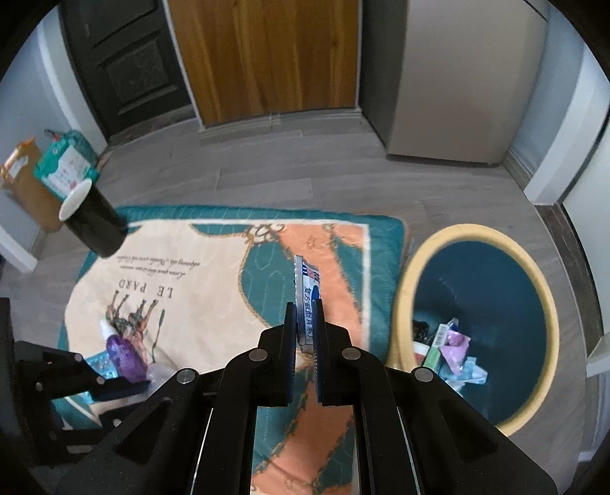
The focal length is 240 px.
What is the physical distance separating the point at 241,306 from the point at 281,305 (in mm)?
45

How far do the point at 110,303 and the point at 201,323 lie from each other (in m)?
0.169

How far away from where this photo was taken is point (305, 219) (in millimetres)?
291

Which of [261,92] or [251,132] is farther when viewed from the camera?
[251,132]

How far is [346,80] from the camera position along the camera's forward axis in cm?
65.8

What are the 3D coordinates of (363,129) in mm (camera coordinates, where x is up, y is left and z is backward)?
(480, -226, -813)

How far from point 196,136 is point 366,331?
1.056 m

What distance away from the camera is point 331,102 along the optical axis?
28.97 inches

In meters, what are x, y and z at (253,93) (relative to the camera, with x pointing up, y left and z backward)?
(0.557, 0.183, -0.672)

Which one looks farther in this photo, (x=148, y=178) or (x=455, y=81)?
(x=148, y=178)

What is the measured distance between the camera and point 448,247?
242mm

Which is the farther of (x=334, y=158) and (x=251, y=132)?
(x=251, y=132)

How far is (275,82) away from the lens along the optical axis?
646 mm

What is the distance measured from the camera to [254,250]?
27.9cm

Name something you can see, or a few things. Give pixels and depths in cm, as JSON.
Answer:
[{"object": "wooden door", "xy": [267, 56], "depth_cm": 55.5}, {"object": "patterned mat", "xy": [190, 275], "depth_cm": 26.9}, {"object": "purple bottle", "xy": [124, 354], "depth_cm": 19.3}, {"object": "grey cabinet", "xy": [450, 76], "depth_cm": 41.5}]

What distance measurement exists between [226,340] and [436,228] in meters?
0.575

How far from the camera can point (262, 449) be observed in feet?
0.529

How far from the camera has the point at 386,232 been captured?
275mm
